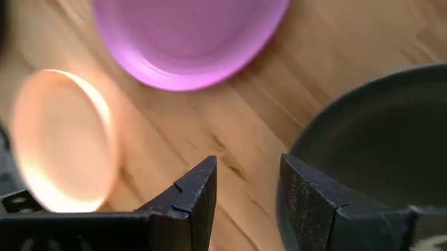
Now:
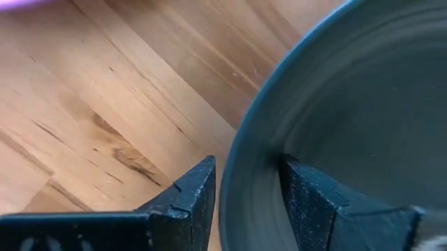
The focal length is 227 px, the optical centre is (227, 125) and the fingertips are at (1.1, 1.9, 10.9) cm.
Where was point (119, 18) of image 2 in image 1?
[233, 89]
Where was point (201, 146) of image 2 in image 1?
[270, 158]
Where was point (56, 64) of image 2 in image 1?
[203, 114]
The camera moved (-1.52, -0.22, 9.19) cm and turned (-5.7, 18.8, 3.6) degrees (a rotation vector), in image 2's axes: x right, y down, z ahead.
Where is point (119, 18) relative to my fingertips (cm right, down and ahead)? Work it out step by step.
Match in image 1: (233, 89)
Lens distortion: small
Without the rotation = (233, 89) rotated by (5.7, -18.8, -3.6) degrees = (152, 65)
Disparity in y = 65 - 18 = 47 px
Pixels from centre = 65 - 125 = -60 px
Depth = (focal length · move down - pixels from centre · move ahead) / disparity = (227 · (-0.22) - (-60) · 9.19) / 47 = (-49.94 - (-551.4)) / 47 = 501.46 / 47 = 10.7 cm
Right of the camera = (x - centre x) · depth / focal length = (119 - 227) · 10.7 / 227 = -5.1 cm
Down from the camera = (y - centre y) · depth / focal length = (18 - 125) · 10.7 / 227 = -5.0 cm
From the fingertips = (right, down, depth) - fingertips = (-5.1, -5.0, 10.7) - (1.1, 1.9, 10.9) = (-6.2, -6.9, -0.2) cm
Between the fingers? no
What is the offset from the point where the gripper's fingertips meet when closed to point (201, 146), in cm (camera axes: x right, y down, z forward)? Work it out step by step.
Match in image 1: (270, 158)
Lens distortion: small
Without the rotation = (270, 158) rotated by (5.7, -18.8, -3.6) degrees = (196, 134)
Disparity in y = 134 - 146 = -12 px
Pixels from centre = 134 - 125 = 9 px
Depth = (focal length · move down - pixels from centre · move ahead) / disparity = (227 · (-0.22) - 9 · 9.19) / (-12) = (-49.94 - 82.71) / (-12) = -132.65 / (-12) = 11.1 cm
Right of the camera = (x - centre x) · depth / focal length = (201 - 227) · 11.1 / 227 = -1.3 cm
Down from the camera = (y - centre y) · depth / focal length = (146 - 125) · 11.1 / 227 = 1.0 cm
From the fingertips = (right, down, depth) - fingertips = (-1.3, 1.0, 11.1) - (1.1, 1.9, 10.9) = (-2.4, -0.9, 0.2) cm
Between the fingers? maybe
